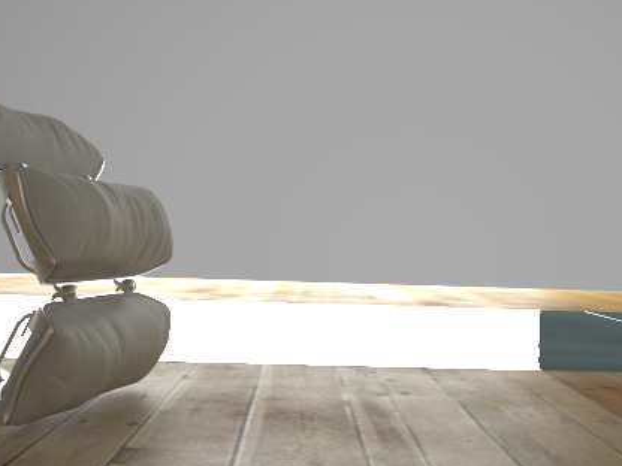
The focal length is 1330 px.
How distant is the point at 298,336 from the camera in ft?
10.4

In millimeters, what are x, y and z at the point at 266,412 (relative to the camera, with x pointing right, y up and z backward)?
(-57, -237, -1754)

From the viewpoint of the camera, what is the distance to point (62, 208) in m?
1.50

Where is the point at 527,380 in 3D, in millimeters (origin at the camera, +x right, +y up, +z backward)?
(373, -254, -2268)

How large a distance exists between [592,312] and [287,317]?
1362 mm

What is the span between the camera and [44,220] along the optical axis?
149cm

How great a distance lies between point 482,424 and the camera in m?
1.68

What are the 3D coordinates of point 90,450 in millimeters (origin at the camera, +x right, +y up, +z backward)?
(-230, -229, -1418)

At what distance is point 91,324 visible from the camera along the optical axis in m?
1.62

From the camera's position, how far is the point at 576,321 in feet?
13.6

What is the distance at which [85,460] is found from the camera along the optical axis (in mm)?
1353

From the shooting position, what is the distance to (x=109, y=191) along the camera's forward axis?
5.62ft

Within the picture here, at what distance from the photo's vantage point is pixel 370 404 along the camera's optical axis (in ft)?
6.16
